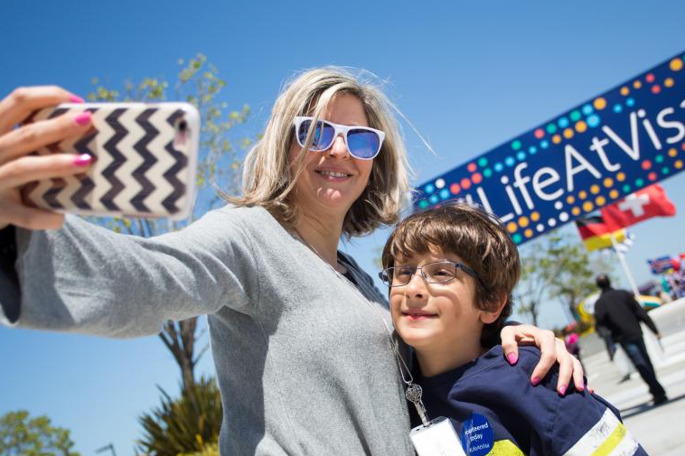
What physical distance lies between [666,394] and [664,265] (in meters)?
26.5

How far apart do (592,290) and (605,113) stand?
3504cm

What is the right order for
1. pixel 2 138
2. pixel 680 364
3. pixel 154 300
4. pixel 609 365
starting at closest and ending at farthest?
pixel 2 138 → pixel 154 300 → pixel 680 364 → pixel 609 365

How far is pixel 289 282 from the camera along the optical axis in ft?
4.75

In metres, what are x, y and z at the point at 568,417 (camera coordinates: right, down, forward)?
(0.65, 0.55, 1.47)

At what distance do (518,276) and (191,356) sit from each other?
9700mm

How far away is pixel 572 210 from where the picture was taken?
735 cm

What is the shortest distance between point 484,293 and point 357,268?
0.51 metres

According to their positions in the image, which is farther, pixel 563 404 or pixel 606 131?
pixel 606 131

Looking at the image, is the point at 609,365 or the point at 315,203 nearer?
the point at 315,203

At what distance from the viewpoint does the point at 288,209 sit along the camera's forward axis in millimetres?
1736

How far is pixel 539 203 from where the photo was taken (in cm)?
744

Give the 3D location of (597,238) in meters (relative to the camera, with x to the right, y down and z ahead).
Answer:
(8.35, 0.35, 16.84)

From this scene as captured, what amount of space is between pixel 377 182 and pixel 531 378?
1.20 m

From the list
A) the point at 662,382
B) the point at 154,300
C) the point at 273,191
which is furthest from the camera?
the point at 662,382

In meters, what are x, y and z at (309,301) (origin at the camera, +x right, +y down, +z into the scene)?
(-0.09, 0.20, 1.47)

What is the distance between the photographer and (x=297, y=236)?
1.73 metres

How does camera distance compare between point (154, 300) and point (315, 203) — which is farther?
point (315, 203)

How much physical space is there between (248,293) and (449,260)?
85 cm

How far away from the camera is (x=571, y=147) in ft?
24.0

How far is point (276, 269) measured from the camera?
143 centimetres

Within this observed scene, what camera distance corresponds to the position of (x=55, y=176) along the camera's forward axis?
0.76m

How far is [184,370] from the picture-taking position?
1052 centimetres
